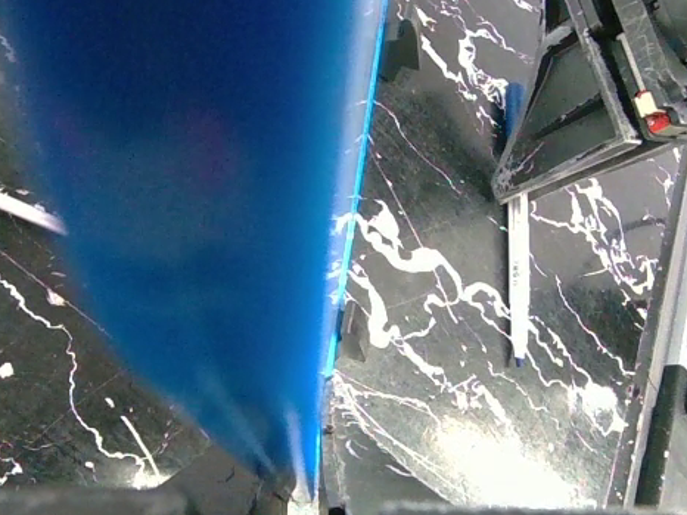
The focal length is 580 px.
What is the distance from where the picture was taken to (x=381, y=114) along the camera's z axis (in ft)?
0.913

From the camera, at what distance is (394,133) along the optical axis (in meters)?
0.281

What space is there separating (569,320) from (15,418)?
28.5 centimetres

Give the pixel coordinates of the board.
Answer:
(187, 174)

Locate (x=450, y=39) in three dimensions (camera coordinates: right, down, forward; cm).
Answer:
(5.8, -11.9, 31.8)

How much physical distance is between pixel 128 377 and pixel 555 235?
0.254 meters

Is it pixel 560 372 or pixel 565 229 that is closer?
pixel 560 372

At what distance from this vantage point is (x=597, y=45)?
26.0 centimetres

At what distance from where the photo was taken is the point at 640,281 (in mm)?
388

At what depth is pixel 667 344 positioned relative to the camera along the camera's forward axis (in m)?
0.395

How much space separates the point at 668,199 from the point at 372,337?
11.58 inches

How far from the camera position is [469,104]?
31.8 centimetres

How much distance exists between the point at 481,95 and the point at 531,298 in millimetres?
116

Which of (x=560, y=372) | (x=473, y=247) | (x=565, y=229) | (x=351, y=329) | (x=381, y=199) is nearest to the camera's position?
(x=351, y=329)

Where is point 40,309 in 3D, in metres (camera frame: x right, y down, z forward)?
(-0.097, 0.016, 0.177)

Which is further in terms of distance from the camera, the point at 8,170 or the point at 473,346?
the point at 473,346

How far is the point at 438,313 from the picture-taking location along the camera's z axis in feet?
0.910

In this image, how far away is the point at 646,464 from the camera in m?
0.360
